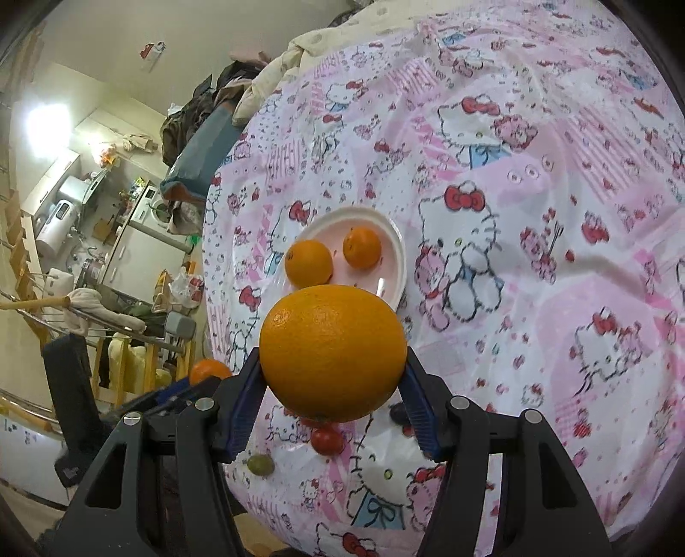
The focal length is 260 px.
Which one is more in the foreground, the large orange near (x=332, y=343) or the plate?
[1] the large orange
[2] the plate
1
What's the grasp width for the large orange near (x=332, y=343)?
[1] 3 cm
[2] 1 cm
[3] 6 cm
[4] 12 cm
3
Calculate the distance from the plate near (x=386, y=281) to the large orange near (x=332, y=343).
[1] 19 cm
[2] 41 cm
1
